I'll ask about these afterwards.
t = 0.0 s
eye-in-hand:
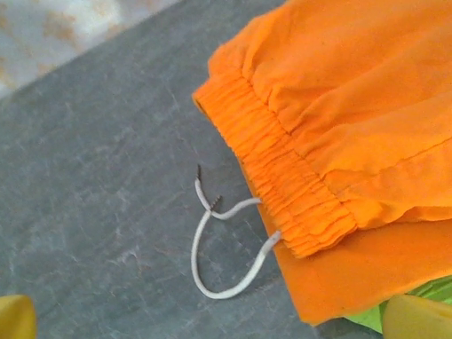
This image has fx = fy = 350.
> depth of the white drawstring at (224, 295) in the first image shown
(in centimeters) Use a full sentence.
The image puts the white drawstring at (224, 295) in the first image shown at a depth of 26.7 cm.
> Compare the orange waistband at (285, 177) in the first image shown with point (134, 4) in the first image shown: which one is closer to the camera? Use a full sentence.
From the camera's viewpoint, the closer of the orange waistband at (285, 177) in the first image shown and point (134, 4) in the first image shown is the orange waistband at (285, 177) in the first image shown.
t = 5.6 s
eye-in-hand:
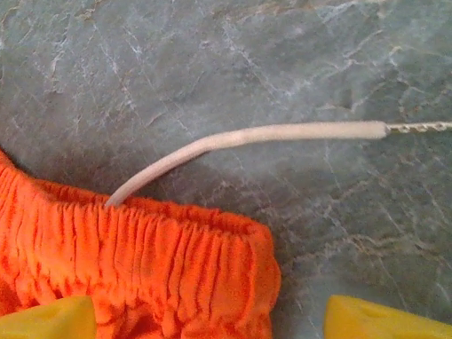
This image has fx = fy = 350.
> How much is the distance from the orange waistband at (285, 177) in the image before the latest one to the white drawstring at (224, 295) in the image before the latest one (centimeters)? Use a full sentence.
distance from the orange waistband at (285, 177) in the image before the latest one to the white drawstring at (224, 295) in the image before the latest one is roughly 10.9 cm
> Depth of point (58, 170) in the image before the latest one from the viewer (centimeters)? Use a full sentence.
Along the camera's viewing axis, point (58, 170) in the image before the latest one is 41.8 cm out.
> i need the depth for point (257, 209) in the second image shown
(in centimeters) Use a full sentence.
Along the camera's viewing axis, point (257, 209) in the second image shown is 11.3 cm out.
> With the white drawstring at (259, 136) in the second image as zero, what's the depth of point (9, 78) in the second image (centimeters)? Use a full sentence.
How much farther point (9, 78) in the second image is than the white drawstring at (259, 136) in the second image from the camera: 5.1 cm.
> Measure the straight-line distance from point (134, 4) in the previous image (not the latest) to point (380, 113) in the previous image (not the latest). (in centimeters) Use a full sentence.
The straight-line distance between point (134, 4) in the previous image (not the latest) and point (380, 113) in the previous image (not the latest) is 47.2 cm.
